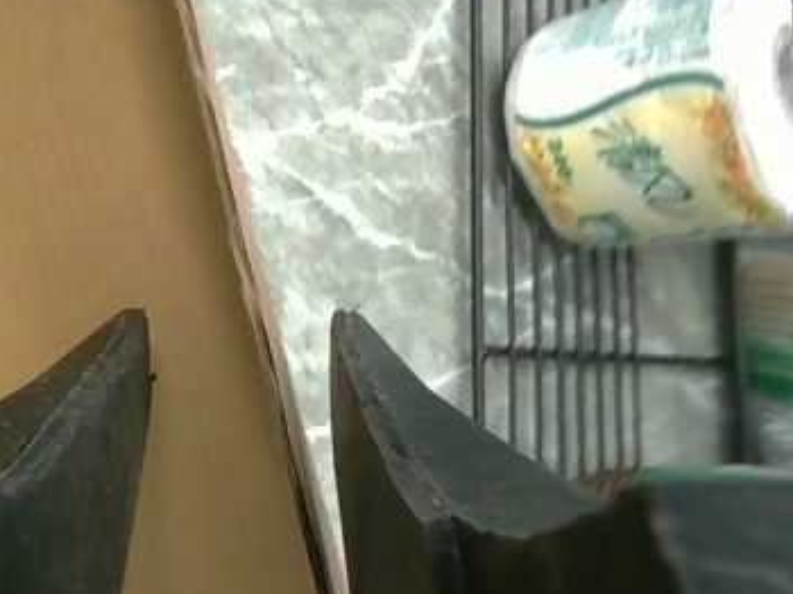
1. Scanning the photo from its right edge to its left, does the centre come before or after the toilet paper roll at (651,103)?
After.
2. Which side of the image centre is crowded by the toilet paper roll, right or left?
Right.
